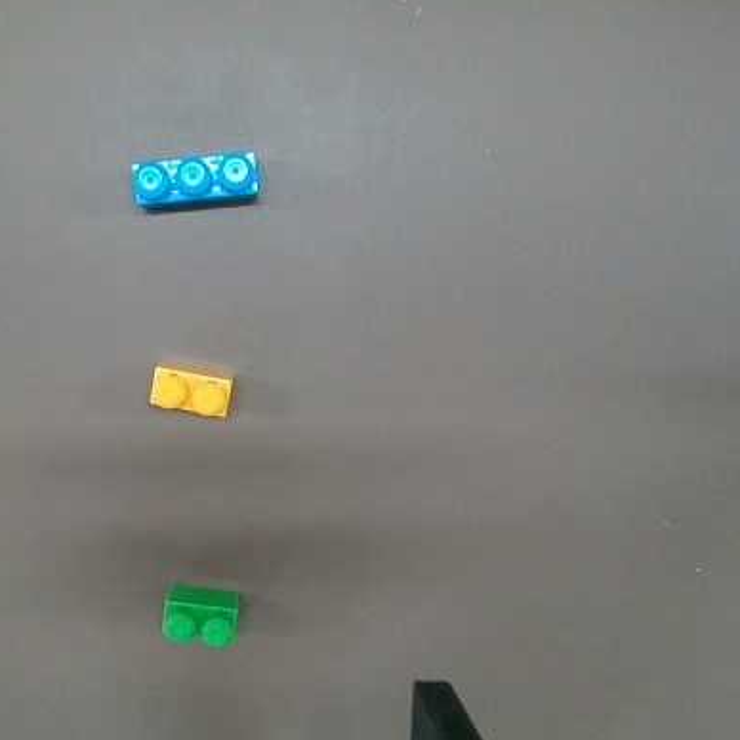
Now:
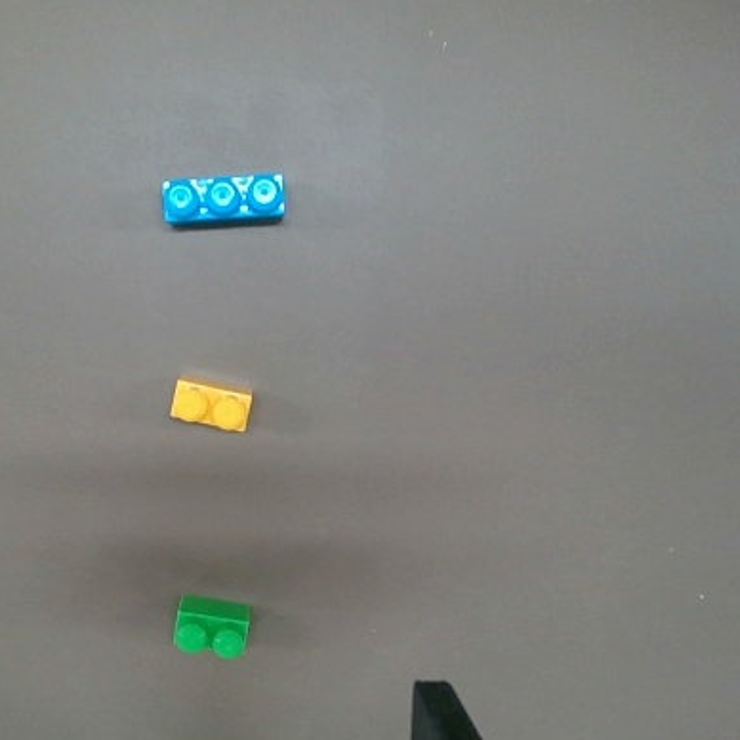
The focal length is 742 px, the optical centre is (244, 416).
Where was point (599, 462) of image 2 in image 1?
[591, 437]
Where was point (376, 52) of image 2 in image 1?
[347, 21]
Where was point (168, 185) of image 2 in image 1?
[137, 168]
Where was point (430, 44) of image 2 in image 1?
[402, 11]
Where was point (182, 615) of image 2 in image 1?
[169, 604]
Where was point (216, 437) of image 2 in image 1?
[197, 424]
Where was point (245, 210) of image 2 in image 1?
[217, 190]
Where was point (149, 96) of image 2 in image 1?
[115, 76]
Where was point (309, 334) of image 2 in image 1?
[289, 316]
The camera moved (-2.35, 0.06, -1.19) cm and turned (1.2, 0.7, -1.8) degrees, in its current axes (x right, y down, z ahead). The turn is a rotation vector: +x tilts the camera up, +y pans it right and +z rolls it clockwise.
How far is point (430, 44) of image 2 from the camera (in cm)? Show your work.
In image 1: (402, 11)
Lens distortion: small
With the camera's turn undone = (402, 11) rotated by (-1.2, -0.7, 1.8) degrees = (403, 37)
Disparity in x = 403 − 430 = -27 px
Pixels from centre = 403 − 244 = 159 px
Depth = (focal length × move right − pixels from centre × move ahead) ÷ disparity = (742 × (-2.35) − 159 × (-1.19)) ÷ (-27) = (-1743.7 − (-189.21)) ÷ (-27) = -1554.49 ÷ (-27) = 57.6 cm
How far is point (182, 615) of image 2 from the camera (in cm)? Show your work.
In image 1: (169, 604)
Lens distortion: small
With the camera's turn undone = (169, 604) rotated by (-1.2, -0.7, 1.8) degrees = (153, 618)
Disparity in x = 153 − 182 = -29 px
Pixels from centre = 153 − 244 = -91 px
Depth = (focal length × move right − pixels from centre × move ahead) ÷ disparity = (742 × (-2.35) − (-91) × (-1.19)) ÷ (-29) = (-1743.7 − 108.29) ÷ (-29) = -1851.99 ÷ (-29) = 63.9 cm
